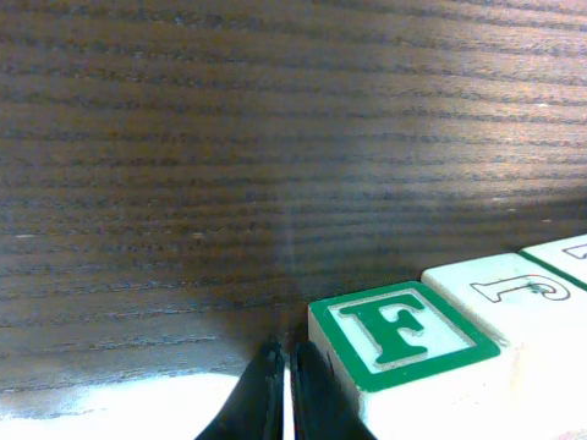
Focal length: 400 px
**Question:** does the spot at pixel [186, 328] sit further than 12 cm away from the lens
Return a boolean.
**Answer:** false

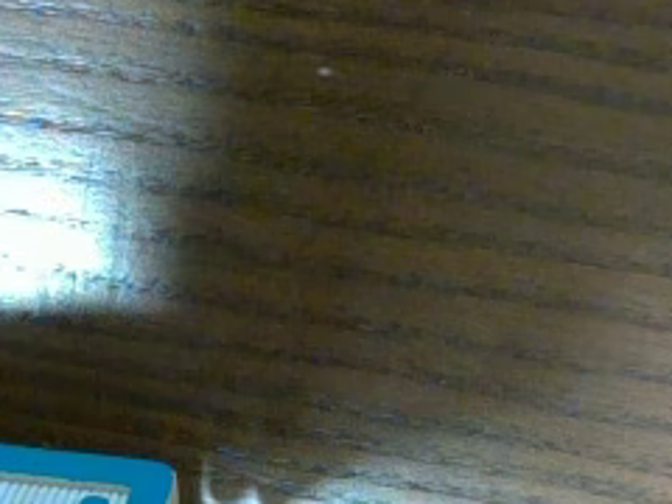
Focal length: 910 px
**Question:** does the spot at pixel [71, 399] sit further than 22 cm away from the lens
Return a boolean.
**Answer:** false

